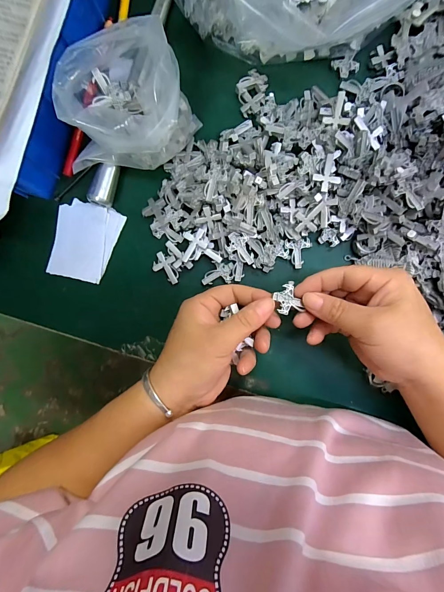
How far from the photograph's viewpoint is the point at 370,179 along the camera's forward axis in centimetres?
27.1

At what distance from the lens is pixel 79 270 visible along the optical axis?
1.023ft

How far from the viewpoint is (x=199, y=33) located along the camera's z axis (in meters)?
0.306

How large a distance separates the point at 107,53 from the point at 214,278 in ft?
0.665

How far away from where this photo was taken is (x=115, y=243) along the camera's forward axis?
0.312 m

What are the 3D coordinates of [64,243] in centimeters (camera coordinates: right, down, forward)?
(-16.3, -5.4, 31.3)

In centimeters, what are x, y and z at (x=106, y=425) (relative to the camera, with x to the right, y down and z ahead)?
(-9.1, 10.2, 23.8)

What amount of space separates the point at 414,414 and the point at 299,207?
0.205 m

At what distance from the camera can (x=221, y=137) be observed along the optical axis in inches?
11.67

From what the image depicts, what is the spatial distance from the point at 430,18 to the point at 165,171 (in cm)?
29.3

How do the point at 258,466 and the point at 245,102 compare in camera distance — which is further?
the point at 245,102

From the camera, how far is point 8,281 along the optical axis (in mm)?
329

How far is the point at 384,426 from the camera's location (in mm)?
260

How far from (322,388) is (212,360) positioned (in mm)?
145

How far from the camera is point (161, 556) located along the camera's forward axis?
0.434ft

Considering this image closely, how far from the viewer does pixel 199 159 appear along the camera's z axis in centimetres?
29.1

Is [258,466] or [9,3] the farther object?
[9,3]

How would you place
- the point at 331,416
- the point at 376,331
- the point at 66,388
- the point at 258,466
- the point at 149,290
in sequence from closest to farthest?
the point at 258,466, the point at 376,331, the point at 331,416, the point at 149,290, the point at 66,388

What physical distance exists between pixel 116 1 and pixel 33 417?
1215 mm

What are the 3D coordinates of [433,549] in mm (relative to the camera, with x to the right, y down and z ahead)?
(106, 127, 152)

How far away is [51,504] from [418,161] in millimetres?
400

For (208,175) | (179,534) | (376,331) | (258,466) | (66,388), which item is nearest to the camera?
(179,534)
